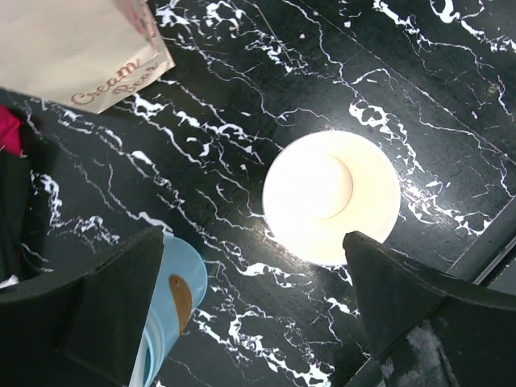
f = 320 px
[INFO] axial distance tip to the bag @ column 81, row 56 (centimetres): 16.9
[INFO] the bag @ column 81, row 56 L/R: left
